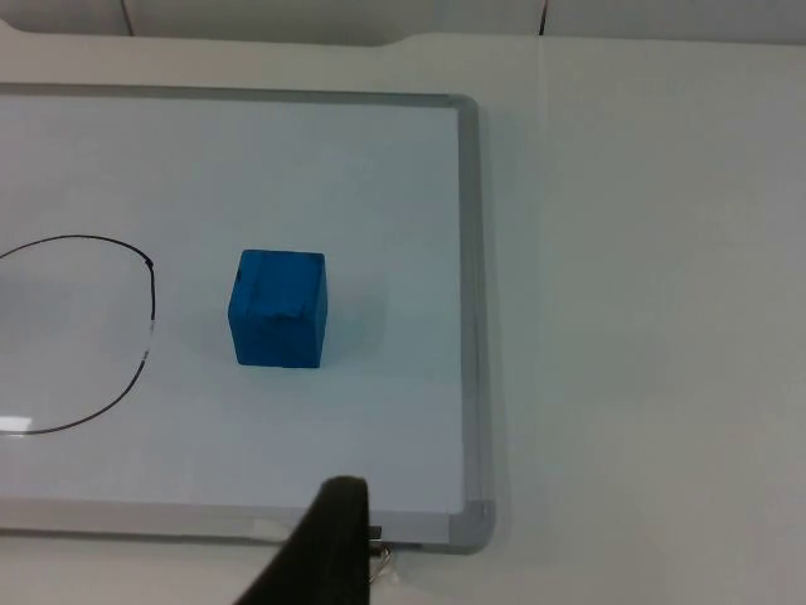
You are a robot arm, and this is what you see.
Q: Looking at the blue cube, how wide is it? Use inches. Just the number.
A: 2.3
